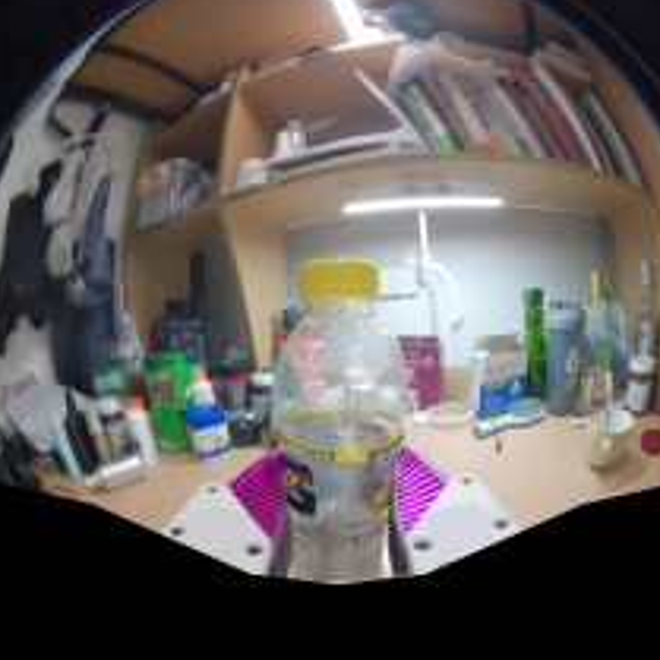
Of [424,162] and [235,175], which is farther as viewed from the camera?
[235,175]

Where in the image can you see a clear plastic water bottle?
[339,408]

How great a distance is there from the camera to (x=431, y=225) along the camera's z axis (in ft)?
2.32

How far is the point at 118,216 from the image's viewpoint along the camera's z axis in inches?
23.09

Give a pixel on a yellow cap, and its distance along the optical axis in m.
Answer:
[339, 282], 0.100 m

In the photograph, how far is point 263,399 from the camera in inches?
20.75

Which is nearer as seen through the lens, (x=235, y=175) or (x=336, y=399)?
(x=336, y=399)

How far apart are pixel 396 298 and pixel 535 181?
49.2cm

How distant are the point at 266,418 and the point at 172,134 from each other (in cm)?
85.2

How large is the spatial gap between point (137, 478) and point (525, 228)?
1063 mm

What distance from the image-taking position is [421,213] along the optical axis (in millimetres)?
488

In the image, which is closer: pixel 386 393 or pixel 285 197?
pixel 386 393

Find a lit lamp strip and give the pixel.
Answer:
(421, 206)

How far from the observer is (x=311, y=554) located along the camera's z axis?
0.10 metres

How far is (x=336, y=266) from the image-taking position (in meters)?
0.10

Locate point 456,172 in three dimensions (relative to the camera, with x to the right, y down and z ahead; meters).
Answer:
(0.209, -0.266, 0.370)

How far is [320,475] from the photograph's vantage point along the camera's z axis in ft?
0.30

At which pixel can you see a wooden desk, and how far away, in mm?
[522, 472], 268 mm

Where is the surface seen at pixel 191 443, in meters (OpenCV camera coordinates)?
(-0.255, 0.205, 0.425)

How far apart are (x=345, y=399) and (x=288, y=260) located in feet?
2.62

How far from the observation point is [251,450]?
43.8 centimetres
